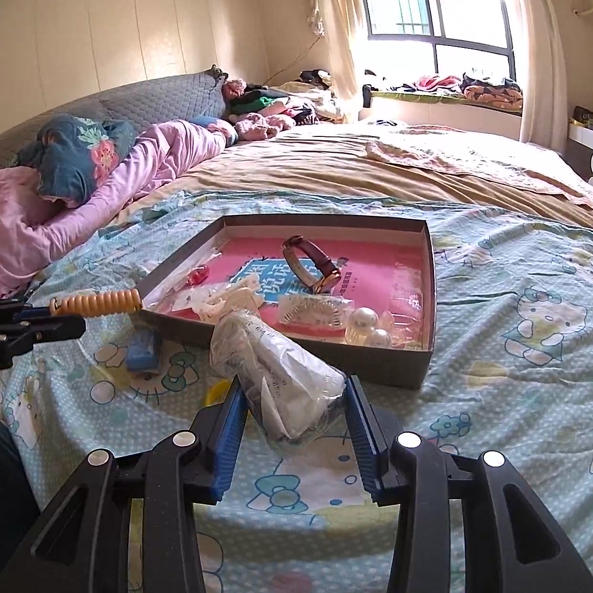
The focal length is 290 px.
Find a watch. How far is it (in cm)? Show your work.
Pixel: (329, 271)
Edge pixels: (285, 240), (333, 287)
Span in pixels = sqrt((333 - 285)**2 + (287 - 240)**2) = 67 px
Actual span ~ 6.9 cm
Depth = focal length * actual span / span in pixels = 290 * 6.9 / 67 = 29.9 cm
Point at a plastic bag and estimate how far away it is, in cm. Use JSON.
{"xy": [294, 394], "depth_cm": 10.7}
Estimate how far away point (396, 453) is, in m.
0.07
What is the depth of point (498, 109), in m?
1.63
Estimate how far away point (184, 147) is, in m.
0.97
